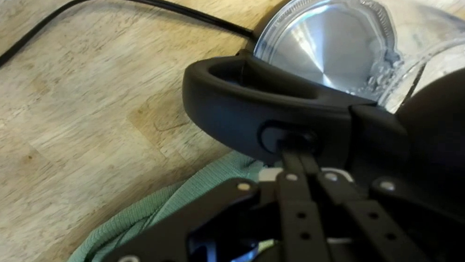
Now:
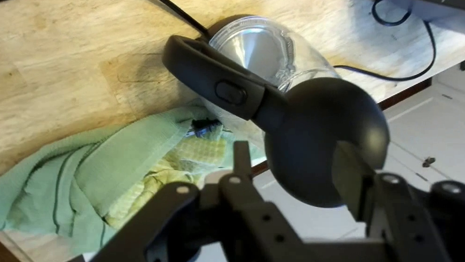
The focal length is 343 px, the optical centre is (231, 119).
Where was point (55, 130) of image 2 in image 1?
[102, 208]
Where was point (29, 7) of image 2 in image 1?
[23, 72]
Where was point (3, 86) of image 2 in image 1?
[28, 172]
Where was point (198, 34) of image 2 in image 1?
[243, 41]
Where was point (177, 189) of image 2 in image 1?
on the gripper
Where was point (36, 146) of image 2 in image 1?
[87, 231]
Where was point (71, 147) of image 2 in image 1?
[120, 229]
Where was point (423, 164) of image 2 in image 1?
out of view
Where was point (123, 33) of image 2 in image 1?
[145, 69]
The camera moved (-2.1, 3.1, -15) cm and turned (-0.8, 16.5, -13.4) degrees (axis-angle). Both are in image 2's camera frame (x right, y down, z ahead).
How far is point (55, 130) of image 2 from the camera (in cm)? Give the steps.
Same point in image 1: (102, 208)
Lens distortion: small
Without the rotation = (102, 208) rotated by (0.8, -16.5, 13.4) degrees = (-48, 168)
Parallax in x = -48 - 55 = -103 px
Pixels from centre = -48 - 231 = -279 px
Depth = (focal length * move right - pixels from centre * move ahead) / parallax = (343 * (-2.1) - (-279) * (-15)) / (-103) = (-720.3 - 4185) / (-103) = -4905.3 / (-103) = 47.6 cm
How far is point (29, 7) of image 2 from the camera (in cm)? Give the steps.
Same point in image 1: (23, 72)
Lens distortion: small
Without the rotation = (23, 72) rotated by (0.8, -16.5, 13.4) degrees = (-122, -19)
Parallax in x = -122 - 29 = -151 px
Pixels from centre = -122 - 231 = -353 px
Depth = (focal length * move right - pixels from centre * move ahead) / parallax = (343 * (-2.1) - (-353) * (-15)) / (-151) = (-720.3 - 5295) / (-151) = -6015.3 / (-151) = 39.8 cm
